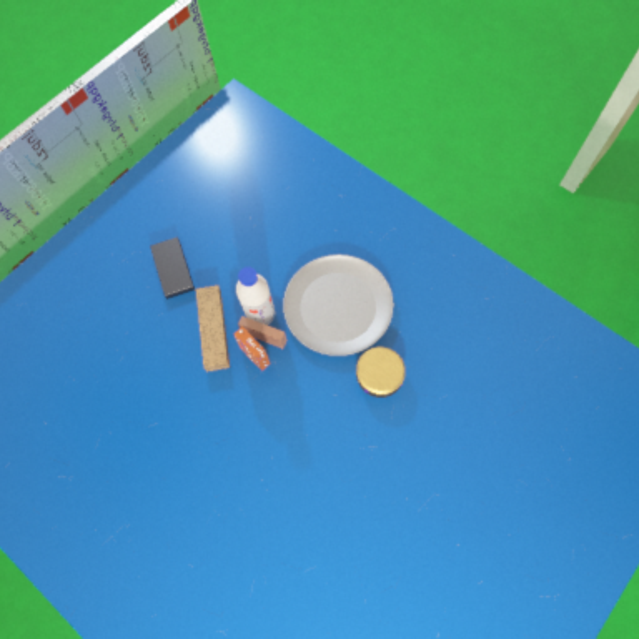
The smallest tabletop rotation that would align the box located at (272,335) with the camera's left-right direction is 23°.
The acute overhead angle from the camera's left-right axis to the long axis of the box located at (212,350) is 80°.
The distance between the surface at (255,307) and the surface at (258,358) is 88 mm.
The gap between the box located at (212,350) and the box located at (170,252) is 12 mm.
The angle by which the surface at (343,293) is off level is 0°.
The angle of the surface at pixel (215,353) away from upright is 90°.
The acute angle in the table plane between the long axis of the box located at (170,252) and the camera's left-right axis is 70°.
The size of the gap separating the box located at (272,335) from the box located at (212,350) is 29 mm.
